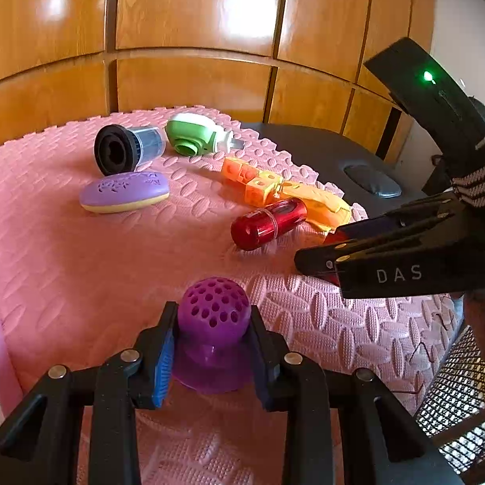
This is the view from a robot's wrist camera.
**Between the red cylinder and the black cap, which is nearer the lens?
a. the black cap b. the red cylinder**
b

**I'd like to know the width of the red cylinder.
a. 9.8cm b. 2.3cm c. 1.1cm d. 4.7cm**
b

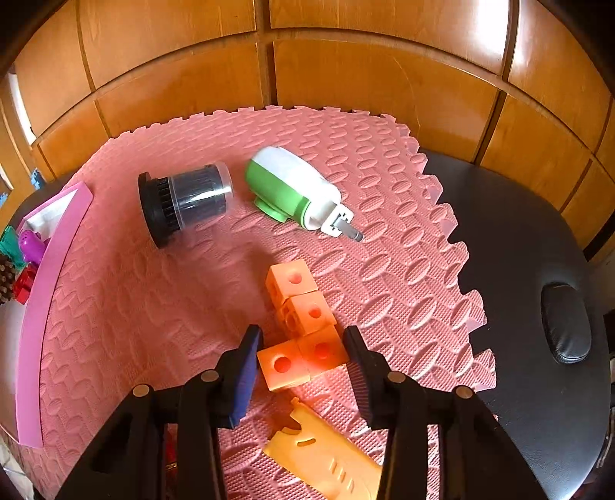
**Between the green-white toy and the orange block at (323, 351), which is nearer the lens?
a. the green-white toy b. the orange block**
b

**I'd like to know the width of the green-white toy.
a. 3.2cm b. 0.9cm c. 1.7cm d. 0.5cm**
a

